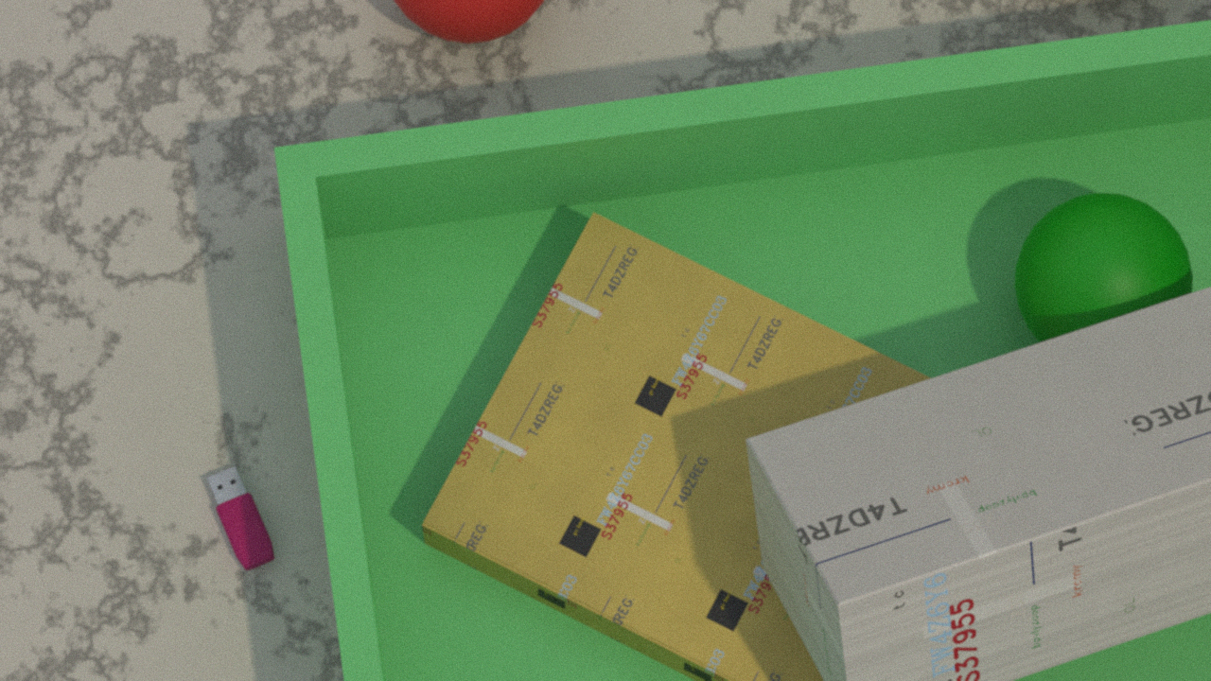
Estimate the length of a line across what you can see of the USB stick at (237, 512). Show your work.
Real size ≈ 4.0 cm
Endpoints: (220, 471), (260, 565)
Size in the image = √((260 - 220)² + (565 - 471)²) = 102 px
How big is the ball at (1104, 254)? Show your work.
Real size ≈ 6.4 cm
Endpoints: (1014, 284), (1177, 231)
Size in the image = √((1177 - 1014)² + (284 - 231)²) = 171 px
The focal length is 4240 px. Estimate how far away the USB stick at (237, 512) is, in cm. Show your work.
Distance from the camera = focal length × real size / size in the image = 4240 × 4.0 / 102 = 166.3 cm
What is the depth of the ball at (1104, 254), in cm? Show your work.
Distance from the camera = focal length × real size / size in the image = 4240 × 6.4 / 171 = 158.7 cm
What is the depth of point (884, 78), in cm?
158.1
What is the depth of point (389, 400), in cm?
161.8
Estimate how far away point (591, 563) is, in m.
1.57
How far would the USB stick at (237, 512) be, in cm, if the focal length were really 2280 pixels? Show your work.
Distance from the camera = focal length × real size / size in the image = 2280 × 4.0 / 102 = 89.4 cm
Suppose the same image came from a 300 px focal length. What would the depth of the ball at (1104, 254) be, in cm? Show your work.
Distance from the camera = focal length × real size / size in the image = 300 × 6.4 / 171 = 11.2 cm
